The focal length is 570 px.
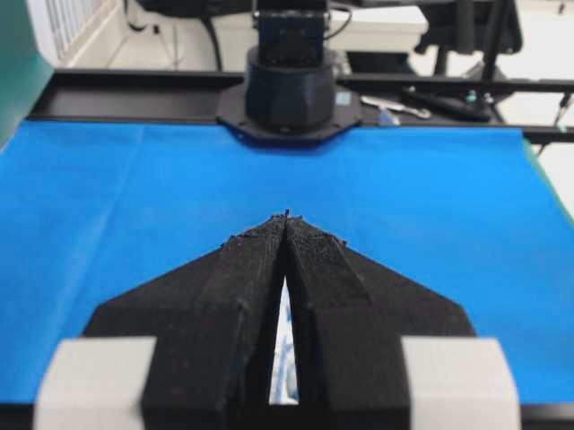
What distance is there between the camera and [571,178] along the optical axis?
718 mm

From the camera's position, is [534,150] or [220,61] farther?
[220,61]

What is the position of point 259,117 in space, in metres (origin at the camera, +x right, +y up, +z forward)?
(-0.024, 0.129, 0.788)

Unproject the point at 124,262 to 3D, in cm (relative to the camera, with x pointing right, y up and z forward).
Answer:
(-15.4, -5.2, 57.5)

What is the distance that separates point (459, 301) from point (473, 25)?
1695mm

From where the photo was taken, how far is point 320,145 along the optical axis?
76.6 cm

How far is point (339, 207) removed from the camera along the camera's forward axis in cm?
65.4

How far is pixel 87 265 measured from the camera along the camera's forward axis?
57.1 centimetres

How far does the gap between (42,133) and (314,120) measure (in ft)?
1.23

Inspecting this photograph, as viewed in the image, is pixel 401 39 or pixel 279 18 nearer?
pixel 279 18

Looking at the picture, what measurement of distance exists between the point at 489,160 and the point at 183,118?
0.42 meters

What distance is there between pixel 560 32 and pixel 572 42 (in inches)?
7.05

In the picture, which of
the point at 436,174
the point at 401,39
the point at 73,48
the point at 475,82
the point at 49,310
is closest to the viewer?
the point at 49,310

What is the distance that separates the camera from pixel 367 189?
2.248 feet

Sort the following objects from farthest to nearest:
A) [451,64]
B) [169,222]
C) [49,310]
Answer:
[451,64], [169,222], [49,310]

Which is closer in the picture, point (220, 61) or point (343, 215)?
point (343, 215)

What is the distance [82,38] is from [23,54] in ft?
6.33

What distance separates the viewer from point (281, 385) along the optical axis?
38.8 centimetres

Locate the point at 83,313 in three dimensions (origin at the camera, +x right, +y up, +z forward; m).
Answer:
(-0.176, -0.094, 0.518)

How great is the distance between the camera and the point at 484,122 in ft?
2.81

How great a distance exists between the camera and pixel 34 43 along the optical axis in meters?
0.90

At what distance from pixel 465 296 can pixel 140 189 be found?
38.3 centimetres

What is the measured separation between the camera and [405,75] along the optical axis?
96.2 centimetres
